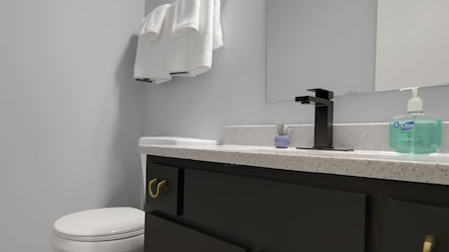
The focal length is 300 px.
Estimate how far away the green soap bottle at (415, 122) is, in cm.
75.6
